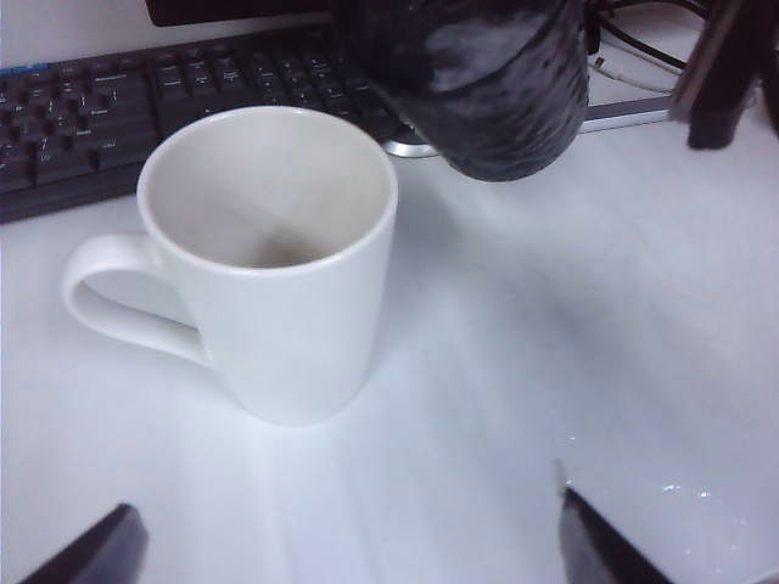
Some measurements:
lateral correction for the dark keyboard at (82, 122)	left
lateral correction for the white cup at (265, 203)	left
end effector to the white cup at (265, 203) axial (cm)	16
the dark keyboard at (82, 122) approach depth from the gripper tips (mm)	287
